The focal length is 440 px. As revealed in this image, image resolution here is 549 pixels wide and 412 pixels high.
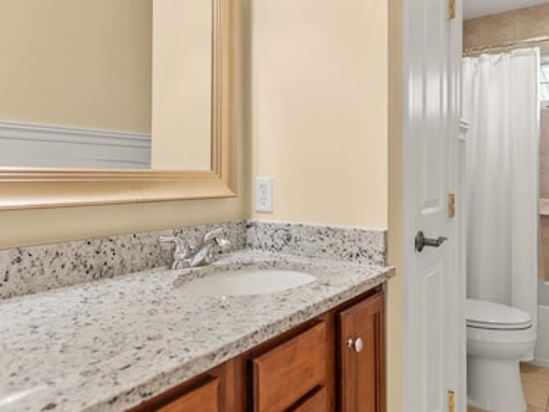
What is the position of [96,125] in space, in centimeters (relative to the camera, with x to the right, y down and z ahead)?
(-44, -20, 112)

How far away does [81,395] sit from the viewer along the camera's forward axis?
0.50 m

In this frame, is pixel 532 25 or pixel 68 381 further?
pixel 532 25

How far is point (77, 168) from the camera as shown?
41.6 inches

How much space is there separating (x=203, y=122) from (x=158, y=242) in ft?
1.30

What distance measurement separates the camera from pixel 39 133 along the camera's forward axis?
1001 mm

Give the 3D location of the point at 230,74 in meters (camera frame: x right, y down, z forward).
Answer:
(-0.14, -0.42, 1.40)

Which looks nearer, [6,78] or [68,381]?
[68,381]

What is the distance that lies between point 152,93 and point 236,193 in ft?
1.31

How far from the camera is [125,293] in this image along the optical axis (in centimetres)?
95

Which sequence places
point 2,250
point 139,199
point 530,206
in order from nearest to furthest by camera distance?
point 2,250 < point 139,199 < point 530,206

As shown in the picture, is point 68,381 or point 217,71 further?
point 217,71

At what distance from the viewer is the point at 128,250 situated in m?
1.14

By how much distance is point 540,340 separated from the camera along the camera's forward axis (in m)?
2.52

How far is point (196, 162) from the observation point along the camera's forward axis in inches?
53.0

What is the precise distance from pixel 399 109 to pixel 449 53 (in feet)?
1.95

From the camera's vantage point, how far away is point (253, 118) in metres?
1.47

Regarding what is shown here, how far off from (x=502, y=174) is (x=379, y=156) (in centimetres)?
169

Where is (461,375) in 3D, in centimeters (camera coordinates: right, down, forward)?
(77, 70, 177)

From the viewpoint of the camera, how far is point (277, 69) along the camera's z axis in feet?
4.61

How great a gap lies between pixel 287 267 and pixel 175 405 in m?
0.66

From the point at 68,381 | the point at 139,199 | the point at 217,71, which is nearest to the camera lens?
the point at 68,381

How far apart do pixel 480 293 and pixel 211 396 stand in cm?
231
